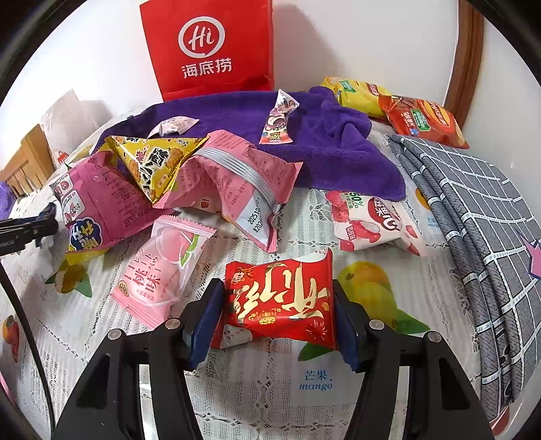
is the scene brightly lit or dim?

brightly lit

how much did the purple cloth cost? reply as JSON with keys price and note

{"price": null, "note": "can't tell the cost from a photo"}

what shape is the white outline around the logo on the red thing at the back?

a circle

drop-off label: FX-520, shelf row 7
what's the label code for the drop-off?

FX-520

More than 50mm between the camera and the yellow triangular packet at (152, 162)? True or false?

true

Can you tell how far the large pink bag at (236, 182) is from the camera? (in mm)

around 117mm

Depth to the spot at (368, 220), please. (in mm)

around 137mm

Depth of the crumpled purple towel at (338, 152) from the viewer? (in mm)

around 154mm

